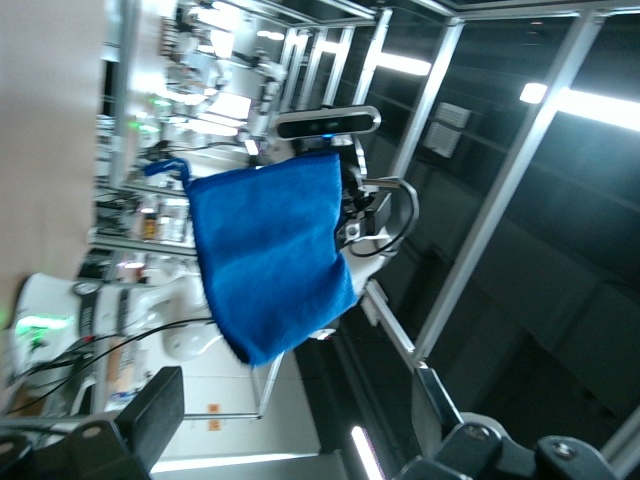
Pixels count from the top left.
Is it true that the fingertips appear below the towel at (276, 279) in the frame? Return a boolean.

true

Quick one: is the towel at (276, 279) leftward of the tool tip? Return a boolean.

true

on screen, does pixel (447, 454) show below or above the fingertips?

below

